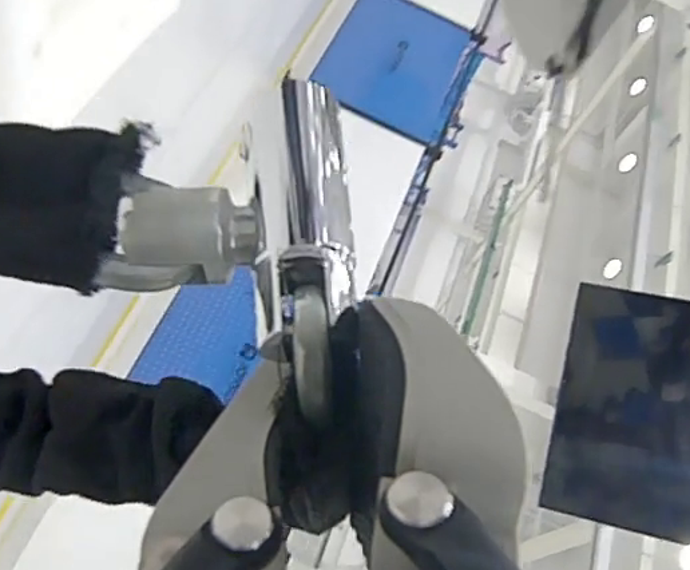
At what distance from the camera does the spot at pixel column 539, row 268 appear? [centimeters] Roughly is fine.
Estimated at 497 cm.
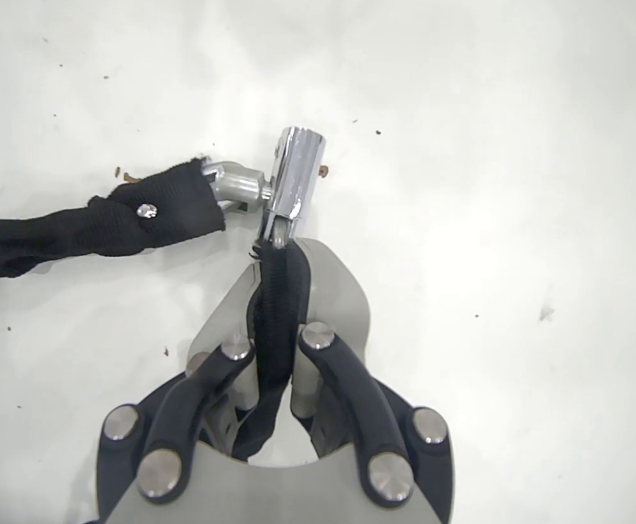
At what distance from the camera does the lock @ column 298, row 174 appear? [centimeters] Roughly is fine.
Estimated at 11 cm.
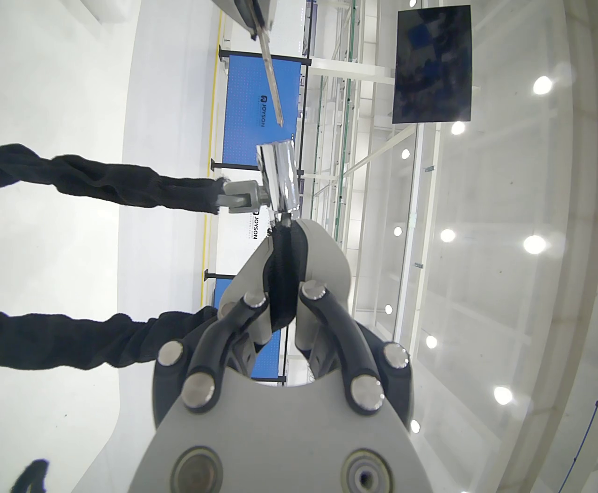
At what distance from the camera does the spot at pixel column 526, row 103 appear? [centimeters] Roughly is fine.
Estimated at 293 cm.
